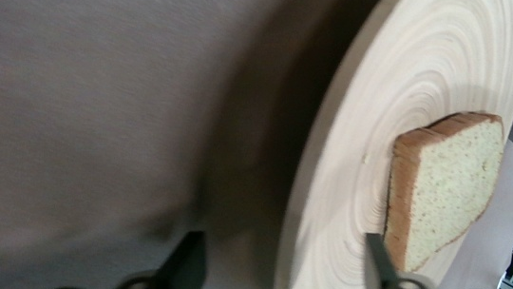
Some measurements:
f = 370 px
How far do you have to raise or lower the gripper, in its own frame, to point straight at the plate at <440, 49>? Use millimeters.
103 millimeters up.
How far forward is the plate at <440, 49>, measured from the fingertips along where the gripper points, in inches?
3.2 inches.
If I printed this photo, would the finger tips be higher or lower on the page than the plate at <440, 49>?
Lower.
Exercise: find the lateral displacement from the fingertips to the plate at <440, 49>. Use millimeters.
96 millimeters right.
